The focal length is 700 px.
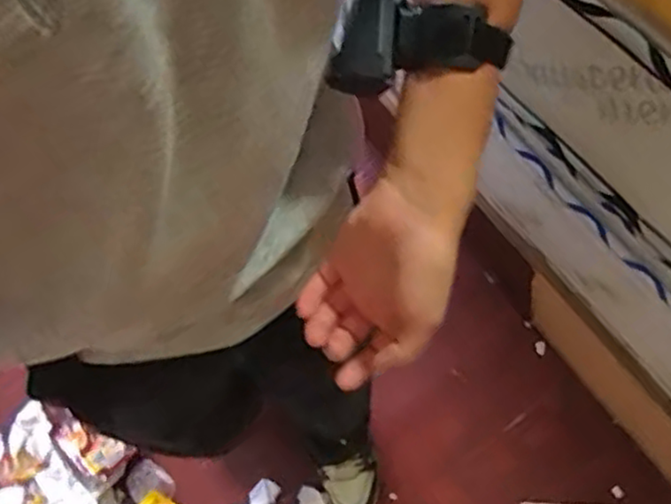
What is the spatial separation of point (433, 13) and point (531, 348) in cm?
102.3

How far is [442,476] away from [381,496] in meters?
0.117

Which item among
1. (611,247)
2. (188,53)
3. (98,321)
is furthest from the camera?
(611,247)

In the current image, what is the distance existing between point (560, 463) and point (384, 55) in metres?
1.044

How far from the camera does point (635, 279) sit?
77.8cm

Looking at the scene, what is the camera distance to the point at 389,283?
43.3cm

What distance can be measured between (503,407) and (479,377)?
70mm

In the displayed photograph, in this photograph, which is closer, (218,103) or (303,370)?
(218,103)

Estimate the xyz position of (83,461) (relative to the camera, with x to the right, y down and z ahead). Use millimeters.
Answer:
(-458, 383, 1316)

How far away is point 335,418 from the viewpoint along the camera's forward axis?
83.3 cm

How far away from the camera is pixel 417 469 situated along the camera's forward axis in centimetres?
128.8

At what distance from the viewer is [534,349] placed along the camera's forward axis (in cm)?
132.2

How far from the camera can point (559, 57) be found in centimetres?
65.9

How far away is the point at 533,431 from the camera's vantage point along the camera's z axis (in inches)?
50.45

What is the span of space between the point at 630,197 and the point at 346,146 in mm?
367

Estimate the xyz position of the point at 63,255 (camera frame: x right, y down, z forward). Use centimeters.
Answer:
(-13.0, 0.2, 34.6)

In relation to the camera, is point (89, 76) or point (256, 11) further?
point (256, 11)

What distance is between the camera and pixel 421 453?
1.299 m

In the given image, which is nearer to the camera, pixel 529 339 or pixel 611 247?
pixel 611 247

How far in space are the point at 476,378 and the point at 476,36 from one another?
1.018m

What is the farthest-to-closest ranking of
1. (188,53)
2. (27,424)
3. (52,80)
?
(27,424), (188,53), (52,80)

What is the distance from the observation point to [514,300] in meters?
1.343

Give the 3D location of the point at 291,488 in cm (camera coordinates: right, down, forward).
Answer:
(-7.8, 42.8, 128.3)
